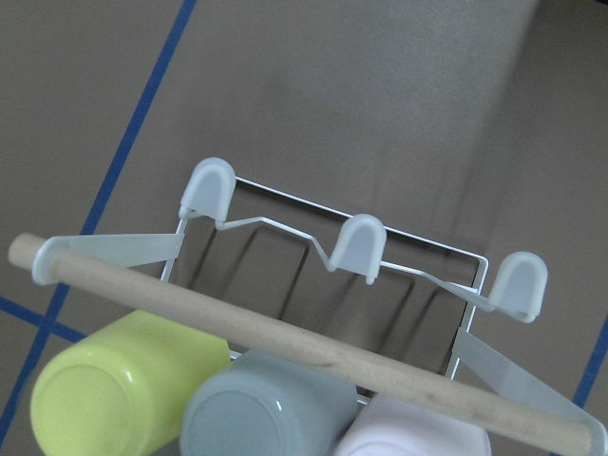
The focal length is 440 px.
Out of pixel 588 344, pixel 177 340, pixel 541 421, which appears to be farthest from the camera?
pixel 588 344

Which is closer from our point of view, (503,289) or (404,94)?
(503,289)

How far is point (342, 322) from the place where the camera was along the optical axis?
339mm

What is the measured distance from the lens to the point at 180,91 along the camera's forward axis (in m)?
0.348

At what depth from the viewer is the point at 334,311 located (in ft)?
1.113

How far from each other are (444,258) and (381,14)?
19.7 centimetres

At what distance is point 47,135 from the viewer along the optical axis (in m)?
0.350

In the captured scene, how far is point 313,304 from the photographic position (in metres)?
0.340

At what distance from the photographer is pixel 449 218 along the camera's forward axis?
13.37 inches

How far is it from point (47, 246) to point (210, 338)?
96mm

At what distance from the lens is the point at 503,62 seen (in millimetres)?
341

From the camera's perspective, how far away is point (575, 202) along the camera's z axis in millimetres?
337

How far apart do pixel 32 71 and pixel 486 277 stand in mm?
395

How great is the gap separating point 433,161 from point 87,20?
0.298 m

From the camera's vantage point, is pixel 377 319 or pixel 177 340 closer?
pixel 177 340

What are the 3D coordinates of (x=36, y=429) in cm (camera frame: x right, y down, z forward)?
(-11.6, 8.8, 18.8)

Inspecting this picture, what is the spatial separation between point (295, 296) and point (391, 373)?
0.179 m

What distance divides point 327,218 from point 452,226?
3.82 inches

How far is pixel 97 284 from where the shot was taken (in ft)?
0.558

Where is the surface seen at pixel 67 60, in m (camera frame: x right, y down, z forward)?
(-0.190, -0.133, 0.351)

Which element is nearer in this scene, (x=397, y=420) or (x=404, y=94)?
(x=397, y=420)

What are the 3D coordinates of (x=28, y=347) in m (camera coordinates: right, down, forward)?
(-0.220, 0.096, 0.347)

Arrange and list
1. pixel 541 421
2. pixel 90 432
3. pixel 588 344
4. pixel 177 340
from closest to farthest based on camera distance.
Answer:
pixel 541 421 < pixel 90 432 < pixel 177 340 < pixel 588 344
